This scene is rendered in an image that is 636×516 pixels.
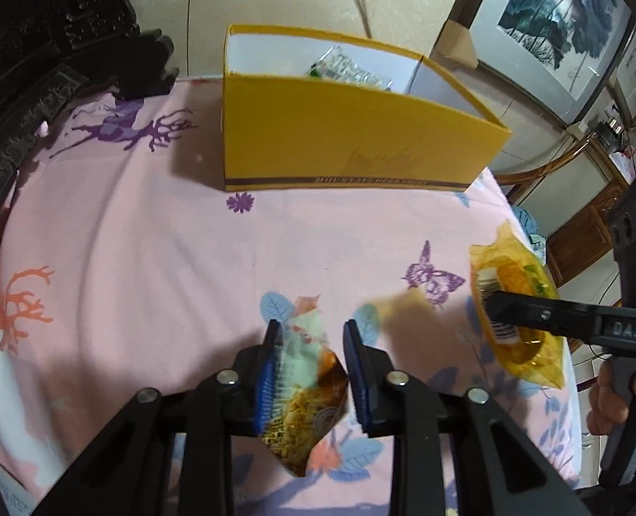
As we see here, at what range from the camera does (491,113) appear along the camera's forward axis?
10.38 inches

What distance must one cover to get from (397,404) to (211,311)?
15.7cm

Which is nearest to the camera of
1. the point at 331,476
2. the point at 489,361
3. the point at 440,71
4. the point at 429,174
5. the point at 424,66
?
the point at 331,476

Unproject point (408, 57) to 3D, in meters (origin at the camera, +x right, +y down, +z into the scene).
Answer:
(0.155, -0.338, 0.344)

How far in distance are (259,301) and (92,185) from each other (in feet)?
0.77

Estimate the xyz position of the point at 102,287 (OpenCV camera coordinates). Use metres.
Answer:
(-0.176, 0.024, 0.168)

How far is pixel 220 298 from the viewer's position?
19.6 cm

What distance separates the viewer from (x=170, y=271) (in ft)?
0.64

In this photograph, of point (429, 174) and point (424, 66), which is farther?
point (424, 66)

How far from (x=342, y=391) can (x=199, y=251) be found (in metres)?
0.17

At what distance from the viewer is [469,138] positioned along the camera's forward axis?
0.25 meters

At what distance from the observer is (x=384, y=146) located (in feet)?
0.79

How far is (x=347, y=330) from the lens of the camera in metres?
0.12

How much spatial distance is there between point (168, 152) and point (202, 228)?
126mm

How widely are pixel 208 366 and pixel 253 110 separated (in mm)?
190

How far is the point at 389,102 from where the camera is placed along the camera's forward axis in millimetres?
194

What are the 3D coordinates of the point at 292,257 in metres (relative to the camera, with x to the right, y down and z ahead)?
(-0.021, -0.001, 0.229)

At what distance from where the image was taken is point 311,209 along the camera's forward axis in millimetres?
261

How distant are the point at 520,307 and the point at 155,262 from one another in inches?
10.25

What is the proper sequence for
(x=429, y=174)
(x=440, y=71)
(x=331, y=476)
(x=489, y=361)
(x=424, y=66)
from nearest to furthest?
(x=331, y=476), (x=489, y=361), (x=429, y=174), (x=440, y=71), (x=424, y=66)

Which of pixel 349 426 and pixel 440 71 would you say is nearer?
pixel 349 426

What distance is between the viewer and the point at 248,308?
0.20 meters
